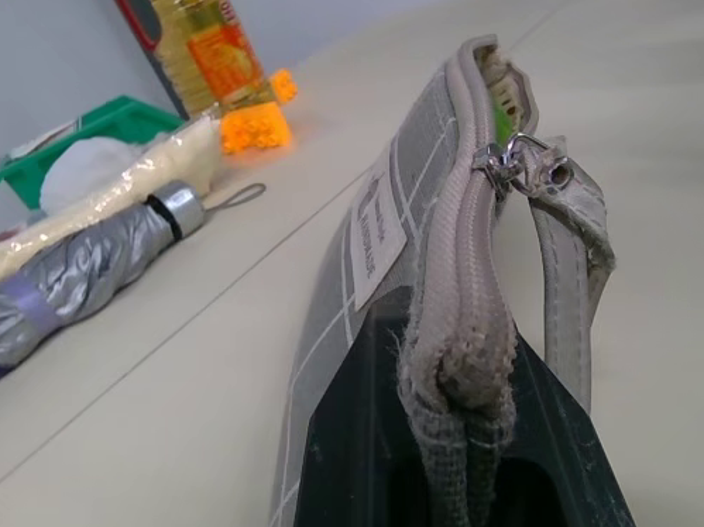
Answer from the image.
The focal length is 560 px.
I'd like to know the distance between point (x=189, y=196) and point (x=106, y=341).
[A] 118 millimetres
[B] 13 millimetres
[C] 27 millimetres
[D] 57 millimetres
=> [A] 118 millimetres
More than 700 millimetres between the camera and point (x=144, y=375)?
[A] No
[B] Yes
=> [A] No
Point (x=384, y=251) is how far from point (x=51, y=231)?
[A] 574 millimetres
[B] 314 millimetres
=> [B] 314 millimetres
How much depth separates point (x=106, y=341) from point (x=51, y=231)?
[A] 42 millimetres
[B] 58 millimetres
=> [B] 58 millimetres
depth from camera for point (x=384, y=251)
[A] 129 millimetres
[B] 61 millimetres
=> [A] 129 millimetres
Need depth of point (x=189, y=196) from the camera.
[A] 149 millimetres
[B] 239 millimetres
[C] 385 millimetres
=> [C] 385 millimetres
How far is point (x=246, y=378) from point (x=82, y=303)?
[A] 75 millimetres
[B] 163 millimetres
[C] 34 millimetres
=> [B] 163 millimetres
